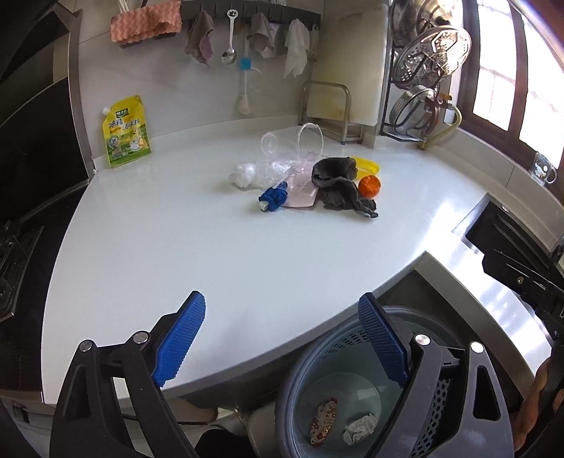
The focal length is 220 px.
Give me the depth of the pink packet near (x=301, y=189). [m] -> I'd say 0.292 metres.
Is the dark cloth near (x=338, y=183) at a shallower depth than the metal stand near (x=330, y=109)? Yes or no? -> yes
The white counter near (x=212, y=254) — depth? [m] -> Depth: 0.223 metres.
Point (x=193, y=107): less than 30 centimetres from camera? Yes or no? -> no
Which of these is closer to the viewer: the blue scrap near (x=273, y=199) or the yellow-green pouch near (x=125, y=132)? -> That's the blue scrap.
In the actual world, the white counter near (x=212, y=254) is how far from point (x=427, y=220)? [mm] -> Roughly 323 millimetres.
